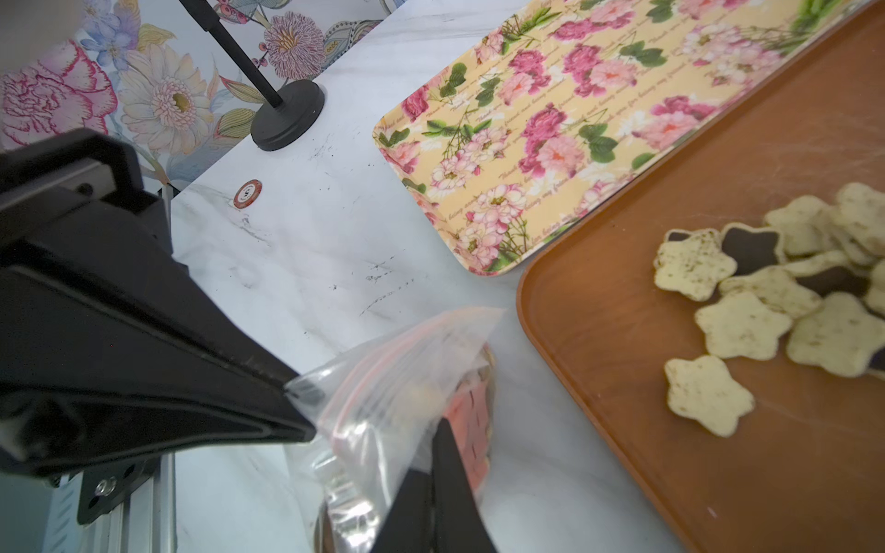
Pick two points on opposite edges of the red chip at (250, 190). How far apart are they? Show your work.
Physical span ≈ 4.1 cm
Opposite edges: (235, 206), (260, 181)
Span in pixels = √((260 − 235)² + (206 − 181)²) = 35 px
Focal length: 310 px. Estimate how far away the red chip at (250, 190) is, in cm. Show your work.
Depth = focal length × physical span / span in pixels = 310 × 4.1 / 35 = 36.3 cm
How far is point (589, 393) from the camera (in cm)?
15.8
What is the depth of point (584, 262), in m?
0.19
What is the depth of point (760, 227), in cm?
14.8
